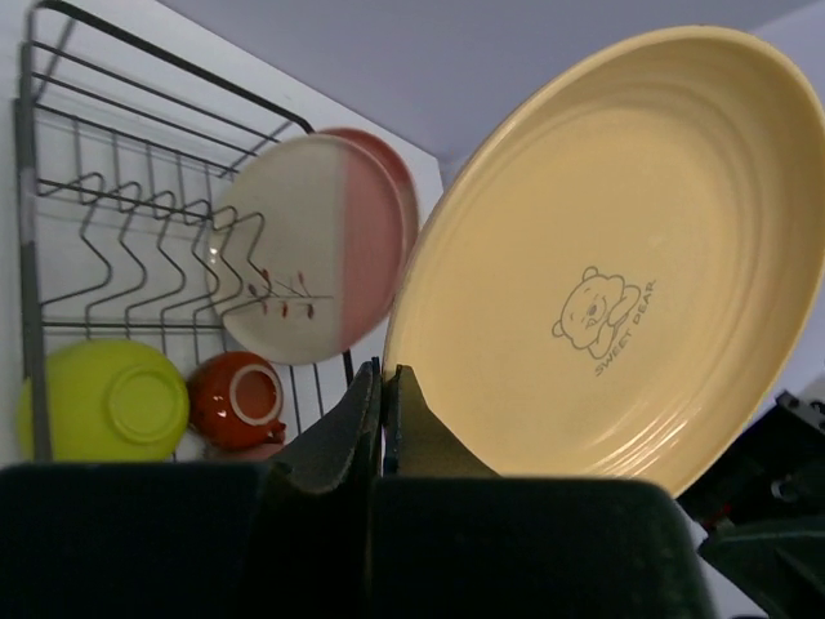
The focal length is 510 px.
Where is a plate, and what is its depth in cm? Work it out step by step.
Pixel: (307, 250)
Endpoints: (292, 141), (319, 360)
Size in the image = √((319 − 292)² + (360 − 141)²) = 221 px
Actual size ≈ 20.5 cm
Depth = focal length × actual size ÷ size in the image = 510 × 20.5 ÷ 221 = 47.3 cm
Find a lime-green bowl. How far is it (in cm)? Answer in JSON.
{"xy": [119, 400], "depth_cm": 32.8}
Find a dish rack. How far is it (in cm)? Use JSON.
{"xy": [133, 138], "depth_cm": 46.1}
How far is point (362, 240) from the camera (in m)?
0.438
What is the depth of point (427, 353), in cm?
16.3
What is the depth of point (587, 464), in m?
0.223
